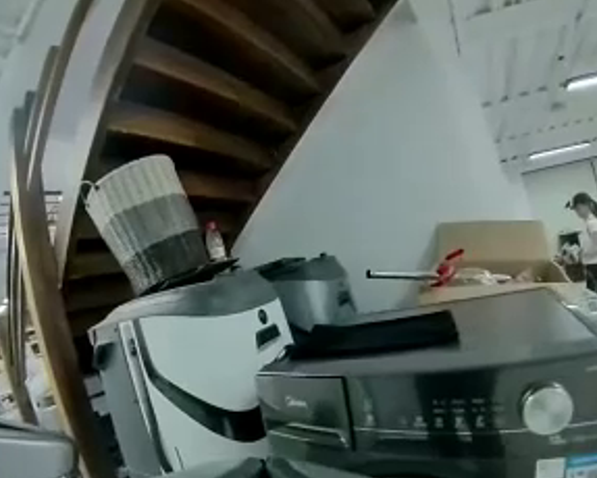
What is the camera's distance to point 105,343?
94.8cm

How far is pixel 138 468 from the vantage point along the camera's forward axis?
0.89 meters

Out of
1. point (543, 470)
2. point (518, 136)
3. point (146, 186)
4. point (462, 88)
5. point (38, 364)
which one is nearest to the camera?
point (543, 470)

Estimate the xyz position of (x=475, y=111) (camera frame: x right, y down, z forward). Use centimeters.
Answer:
(123.8, -93.8, 209.0)

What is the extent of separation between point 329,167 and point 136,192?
1269 millimetres

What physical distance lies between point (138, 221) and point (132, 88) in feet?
2.05

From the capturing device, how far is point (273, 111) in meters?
1.82

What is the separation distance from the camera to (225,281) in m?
0.96

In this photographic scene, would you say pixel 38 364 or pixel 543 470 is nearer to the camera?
pixel 543 470

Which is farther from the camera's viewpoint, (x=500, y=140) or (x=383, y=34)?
(x=500, y=140)

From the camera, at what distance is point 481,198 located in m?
1.67

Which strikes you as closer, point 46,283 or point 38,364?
point 46,283

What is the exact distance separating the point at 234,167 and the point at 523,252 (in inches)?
66.48

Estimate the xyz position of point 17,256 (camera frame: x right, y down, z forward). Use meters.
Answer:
(-1.817, 0.029, 1.615)

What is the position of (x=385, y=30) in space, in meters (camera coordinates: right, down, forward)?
(0.539, -1.300, 1.820)

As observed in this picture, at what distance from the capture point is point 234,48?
1.39 metres

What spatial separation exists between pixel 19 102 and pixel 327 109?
1.85 meters

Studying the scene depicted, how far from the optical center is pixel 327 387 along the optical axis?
0.47 metres

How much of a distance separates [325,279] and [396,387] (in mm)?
1133

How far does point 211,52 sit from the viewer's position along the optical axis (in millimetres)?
1380

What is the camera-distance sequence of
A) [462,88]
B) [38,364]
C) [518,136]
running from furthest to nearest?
[518,136], [462,88], [38,364]

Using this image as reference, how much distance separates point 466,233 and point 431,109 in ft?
2.44

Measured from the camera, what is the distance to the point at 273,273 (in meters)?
1.55
